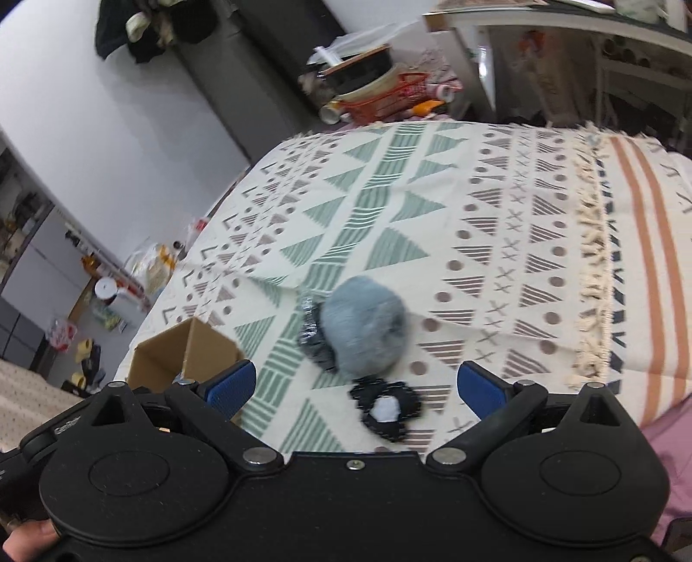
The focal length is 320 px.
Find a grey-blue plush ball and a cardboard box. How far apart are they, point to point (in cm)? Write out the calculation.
Grey-blue plush ball: at (363, 317), depth ≈ 27.4 cm
Cardboard box: at (190, 348), depth ≈ 32.5 cm
Offset across the image ≈ 19.7 cm
Depth offset = 32.5 - 27.4 = 5.1 cm
Straight-line distance = √(offset across the image² + depth offset²) = √(19.7² + 5.1²) = 20.3 cm
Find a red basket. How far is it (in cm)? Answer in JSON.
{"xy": [409, 92], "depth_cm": 61.1}
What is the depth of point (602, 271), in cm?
27.4
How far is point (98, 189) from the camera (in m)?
1.040
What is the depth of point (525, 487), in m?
0.043
